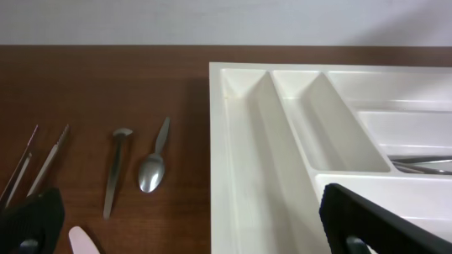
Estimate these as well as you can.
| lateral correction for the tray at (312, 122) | right 17.2 cm |
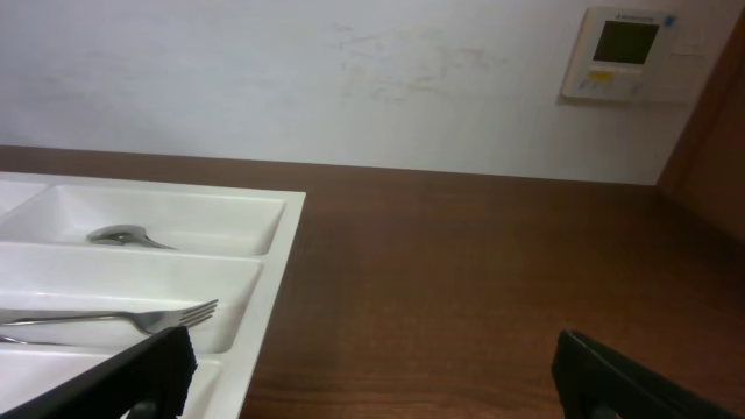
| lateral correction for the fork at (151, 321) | left 17.8 cm |
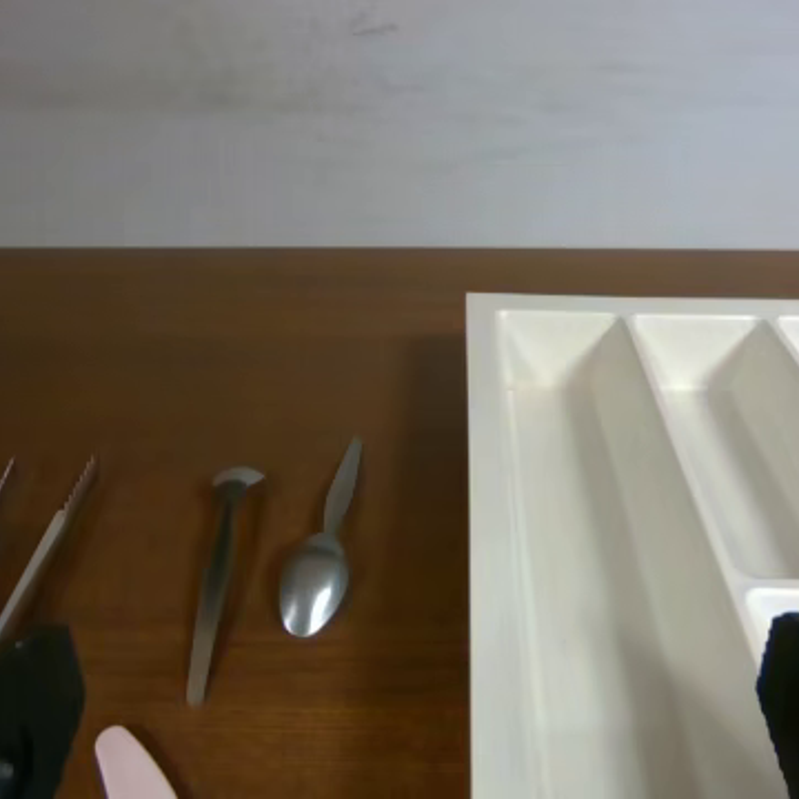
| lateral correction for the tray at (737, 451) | right 17.2 cm |
